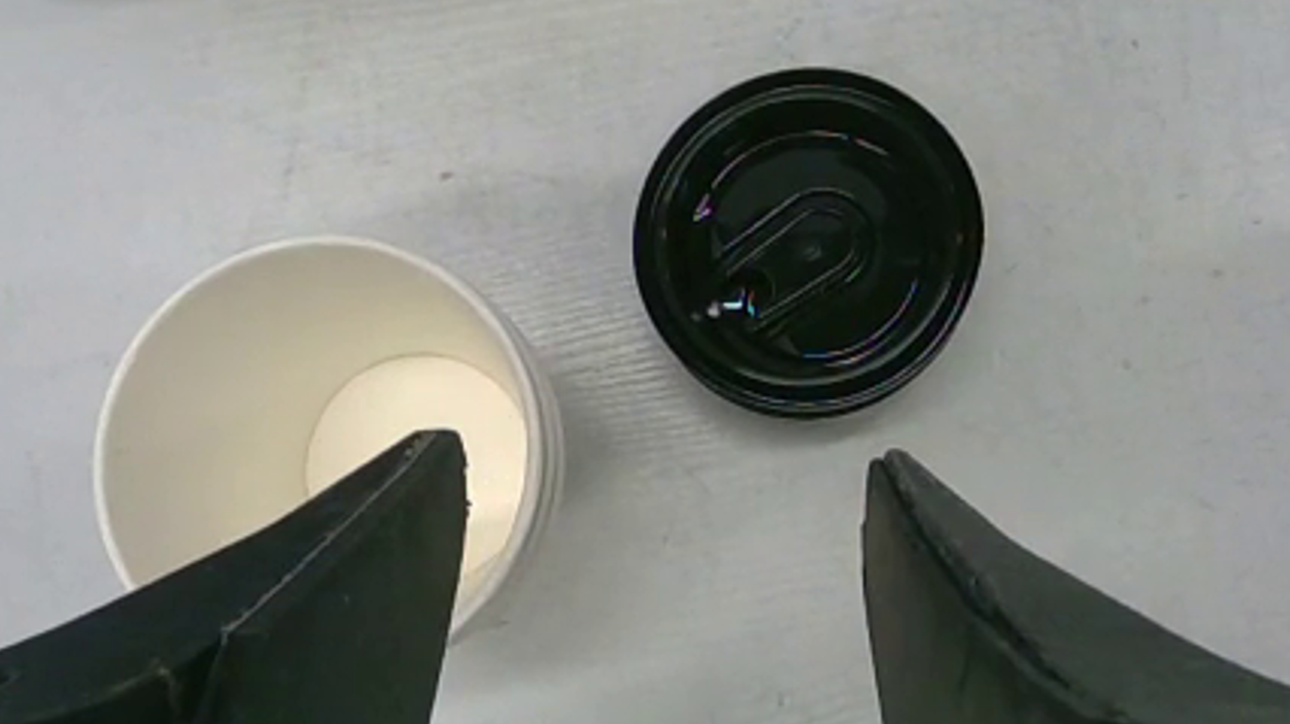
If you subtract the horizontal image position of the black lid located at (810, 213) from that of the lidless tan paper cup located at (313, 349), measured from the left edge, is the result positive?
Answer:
no
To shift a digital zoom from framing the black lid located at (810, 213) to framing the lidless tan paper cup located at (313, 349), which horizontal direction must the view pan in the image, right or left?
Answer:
left
